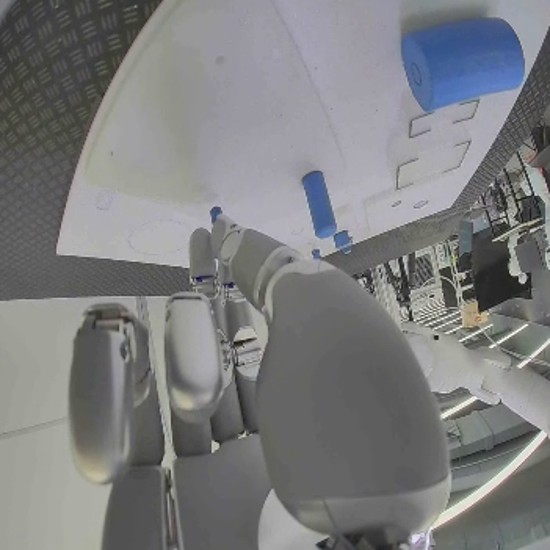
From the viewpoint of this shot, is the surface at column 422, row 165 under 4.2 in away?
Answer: no
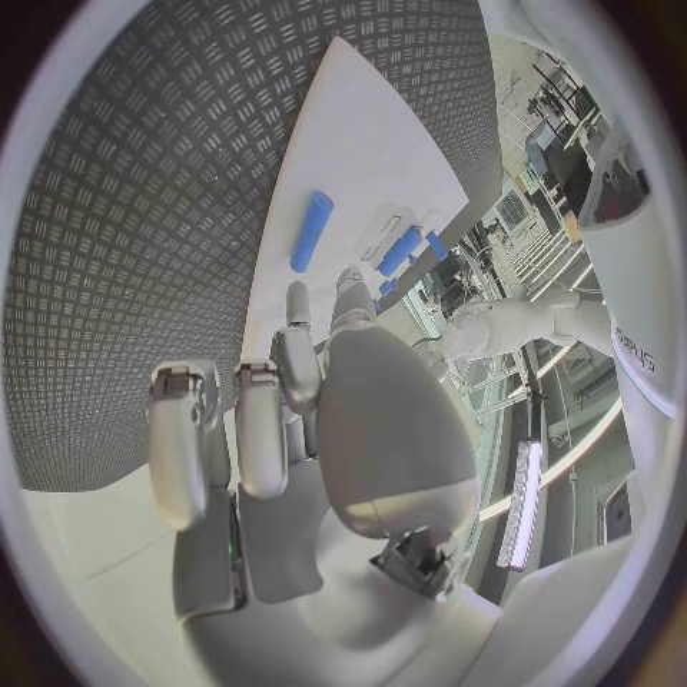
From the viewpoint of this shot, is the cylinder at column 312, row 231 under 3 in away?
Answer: no
